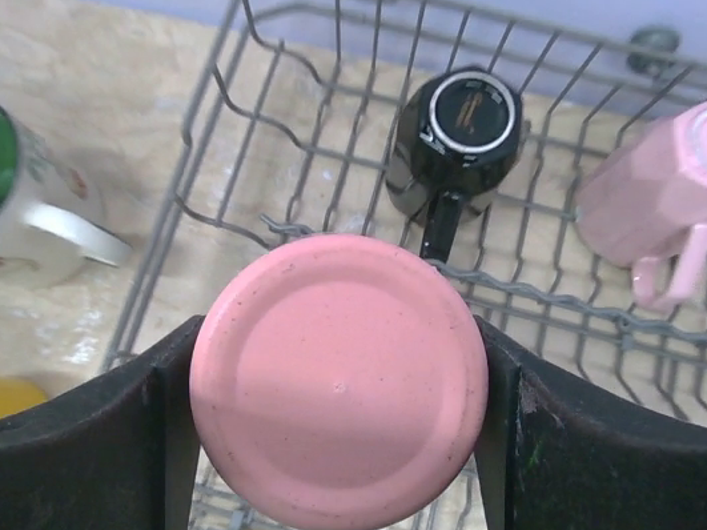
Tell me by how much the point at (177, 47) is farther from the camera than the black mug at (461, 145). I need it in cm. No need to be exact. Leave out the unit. 15
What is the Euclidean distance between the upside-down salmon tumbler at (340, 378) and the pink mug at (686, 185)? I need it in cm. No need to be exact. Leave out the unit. 27
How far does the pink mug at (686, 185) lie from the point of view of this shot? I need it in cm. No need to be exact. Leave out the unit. 29
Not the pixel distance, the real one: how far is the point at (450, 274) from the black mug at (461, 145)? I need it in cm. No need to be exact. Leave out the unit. 12
